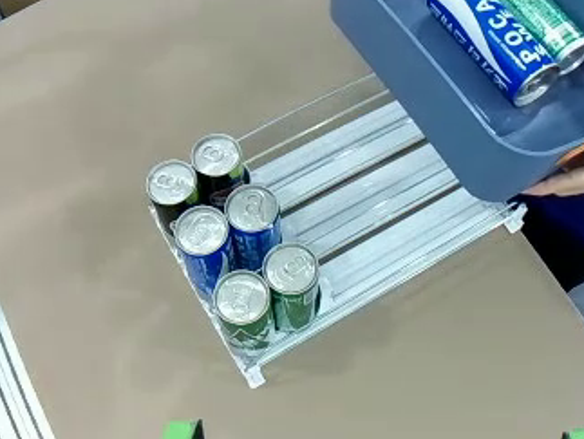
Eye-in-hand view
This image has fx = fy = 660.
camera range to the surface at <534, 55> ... 508 mm
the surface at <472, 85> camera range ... 547 mm
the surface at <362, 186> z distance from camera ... 784 mm
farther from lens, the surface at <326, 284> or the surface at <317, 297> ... the surface at <326, 284>
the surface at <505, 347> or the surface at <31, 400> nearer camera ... the surface at <505, 347>
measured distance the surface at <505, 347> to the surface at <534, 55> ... 343 mm
